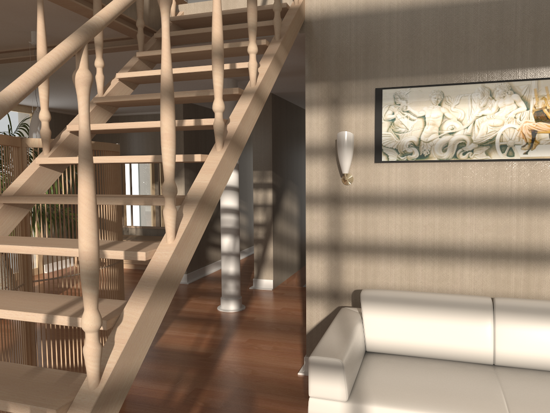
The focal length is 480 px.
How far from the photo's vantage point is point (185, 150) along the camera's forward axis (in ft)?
20.3

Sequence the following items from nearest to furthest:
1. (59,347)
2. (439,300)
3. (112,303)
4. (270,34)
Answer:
(112,303) < (439,300) < (270,34) < (59,347)

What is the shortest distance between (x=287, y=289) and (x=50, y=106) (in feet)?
13.8

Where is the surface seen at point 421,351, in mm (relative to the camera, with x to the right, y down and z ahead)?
(826, 820, 2687)

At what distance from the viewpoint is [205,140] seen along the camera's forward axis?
22.2ft

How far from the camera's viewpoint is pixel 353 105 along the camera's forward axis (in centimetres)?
321

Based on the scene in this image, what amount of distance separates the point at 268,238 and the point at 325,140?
9.07 feet

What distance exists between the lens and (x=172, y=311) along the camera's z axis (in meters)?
5.00

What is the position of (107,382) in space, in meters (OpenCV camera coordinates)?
(-0.46, 0.48, 1.31)

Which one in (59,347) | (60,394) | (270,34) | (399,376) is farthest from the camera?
(59,347)

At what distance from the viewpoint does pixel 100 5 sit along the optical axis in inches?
105

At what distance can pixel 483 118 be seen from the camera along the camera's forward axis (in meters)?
2.96

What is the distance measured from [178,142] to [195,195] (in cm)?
450

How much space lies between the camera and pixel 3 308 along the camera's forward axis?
1546 mm

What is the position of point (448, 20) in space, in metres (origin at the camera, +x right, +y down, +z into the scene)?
(1.09, -1.17, 2.99)

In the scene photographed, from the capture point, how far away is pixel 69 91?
18.0 ft

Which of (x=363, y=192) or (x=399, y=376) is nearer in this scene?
(x=399, y=376)

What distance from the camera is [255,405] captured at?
2.97 meters

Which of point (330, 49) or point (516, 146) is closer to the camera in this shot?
point (516, 146)

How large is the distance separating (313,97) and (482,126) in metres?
1.10

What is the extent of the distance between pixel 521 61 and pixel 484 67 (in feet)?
0.67

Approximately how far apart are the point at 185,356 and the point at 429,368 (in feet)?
6.56
